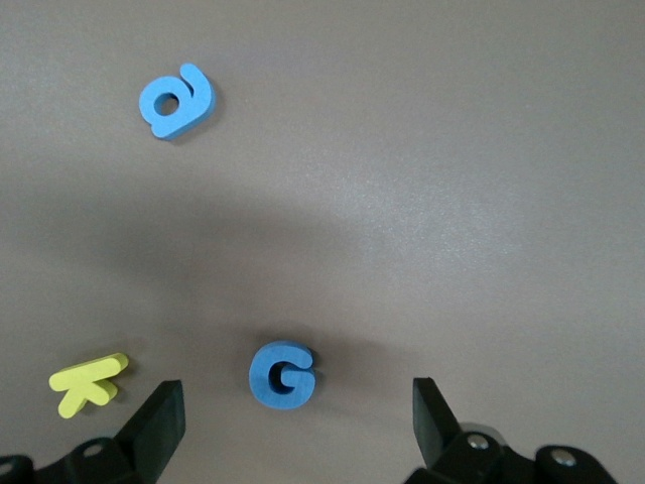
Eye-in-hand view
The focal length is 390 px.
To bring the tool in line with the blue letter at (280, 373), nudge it left.
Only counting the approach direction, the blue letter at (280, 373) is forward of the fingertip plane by 2.4 cm.
